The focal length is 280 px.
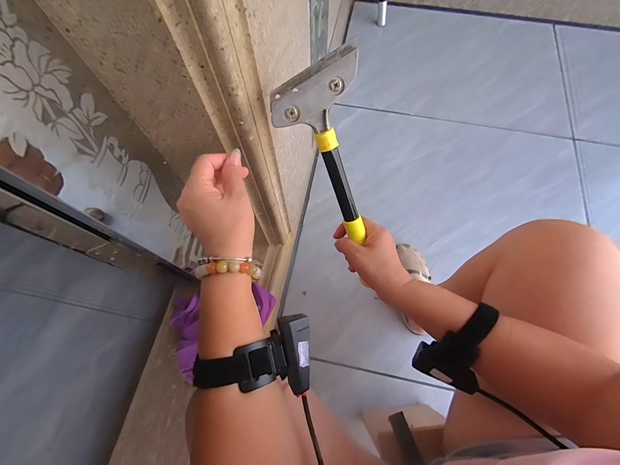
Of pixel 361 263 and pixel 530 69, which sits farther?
pixel 530 69

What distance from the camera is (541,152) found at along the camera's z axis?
0.86 meters

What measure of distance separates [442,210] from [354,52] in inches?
25.70

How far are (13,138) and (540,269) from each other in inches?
19.40

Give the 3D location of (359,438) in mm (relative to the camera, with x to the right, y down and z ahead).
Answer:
(101, 424, 576)

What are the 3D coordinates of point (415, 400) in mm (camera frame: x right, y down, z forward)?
(228, 363, 605)

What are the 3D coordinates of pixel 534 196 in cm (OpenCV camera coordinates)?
(66.0, -10.5, 82.2)

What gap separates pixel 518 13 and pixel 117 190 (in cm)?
141.9

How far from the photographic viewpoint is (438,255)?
0.76 meters

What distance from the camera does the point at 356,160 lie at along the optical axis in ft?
2.86

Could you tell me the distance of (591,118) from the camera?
89.3cm

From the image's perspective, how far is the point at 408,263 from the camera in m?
0.72

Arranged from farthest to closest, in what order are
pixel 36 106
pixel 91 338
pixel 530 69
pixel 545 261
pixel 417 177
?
pixel 530 69 → pixel 417 177 → pixel 91 338 → pixel 545 261 → pixel 36 106

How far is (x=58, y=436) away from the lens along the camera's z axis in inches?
24.26

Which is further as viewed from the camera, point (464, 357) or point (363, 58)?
point (363, 58)

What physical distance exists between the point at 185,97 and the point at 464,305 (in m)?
0.36

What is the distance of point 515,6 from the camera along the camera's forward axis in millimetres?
995

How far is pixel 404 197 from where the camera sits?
2.790ft

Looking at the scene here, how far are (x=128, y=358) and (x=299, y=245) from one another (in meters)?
0.50

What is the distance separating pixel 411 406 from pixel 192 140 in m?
0.66

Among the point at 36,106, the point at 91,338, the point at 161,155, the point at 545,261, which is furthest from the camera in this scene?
the point at 91,338

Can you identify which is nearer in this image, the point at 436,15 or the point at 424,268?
the point at 424,268

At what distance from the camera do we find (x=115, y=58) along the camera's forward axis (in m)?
0.24
